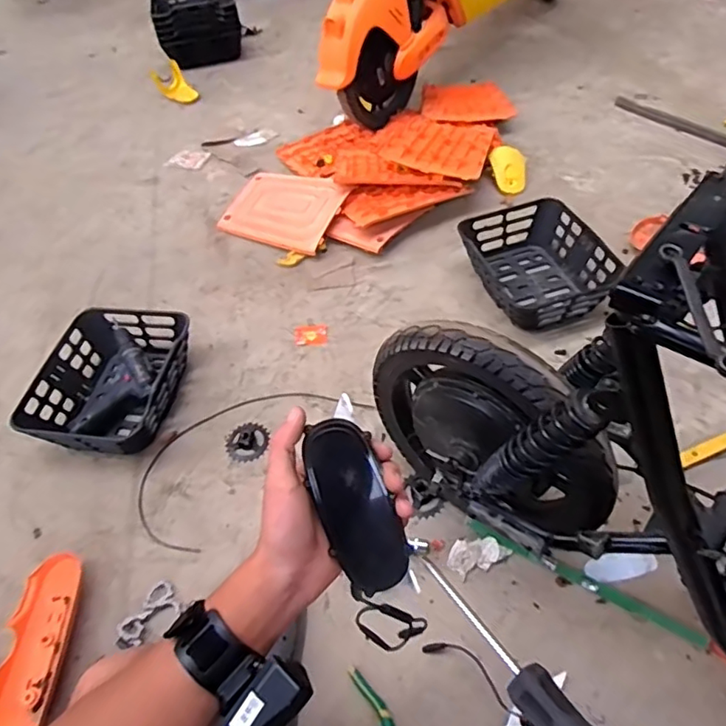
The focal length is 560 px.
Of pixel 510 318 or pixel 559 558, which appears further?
pixel 510 318

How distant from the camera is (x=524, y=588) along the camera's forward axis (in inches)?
35.06

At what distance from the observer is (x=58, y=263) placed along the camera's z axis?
1.499m

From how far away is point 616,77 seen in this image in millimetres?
1908

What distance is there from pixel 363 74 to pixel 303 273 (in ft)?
2.141

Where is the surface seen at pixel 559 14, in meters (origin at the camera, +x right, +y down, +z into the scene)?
(0.805, -1.426, 2.283)

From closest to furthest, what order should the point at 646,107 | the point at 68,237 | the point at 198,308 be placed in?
the point at 198,308, the point at 68,237, the point at 646,107

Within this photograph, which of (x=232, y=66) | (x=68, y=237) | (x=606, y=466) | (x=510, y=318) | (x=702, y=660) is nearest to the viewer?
(x=606, y=466)

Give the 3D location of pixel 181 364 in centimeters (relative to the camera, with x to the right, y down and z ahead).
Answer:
(-38.5, 0.2, 118.7)

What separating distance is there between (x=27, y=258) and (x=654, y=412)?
1.580 metres

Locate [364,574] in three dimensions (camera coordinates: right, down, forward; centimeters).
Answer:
(0.1, 15.6, 41.2)

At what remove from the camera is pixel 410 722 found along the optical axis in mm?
792

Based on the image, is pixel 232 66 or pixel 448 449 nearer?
pixel 448 449

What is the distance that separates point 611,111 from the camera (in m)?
1.792

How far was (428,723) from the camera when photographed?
78.8 cm

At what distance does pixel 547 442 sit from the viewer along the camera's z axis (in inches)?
22.52

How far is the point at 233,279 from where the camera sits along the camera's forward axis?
4.694 feet

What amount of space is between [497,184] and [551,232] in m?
0.262

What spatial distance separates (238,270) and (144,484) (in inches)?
24.16

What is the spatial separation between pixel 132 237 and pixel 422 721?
4.483 feet

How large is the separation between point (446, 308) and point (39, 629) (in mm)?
992

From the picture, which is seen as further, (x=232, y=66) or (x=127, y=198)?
(x=232, y=66)

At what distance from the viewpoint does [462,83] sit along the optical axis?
191.2cm
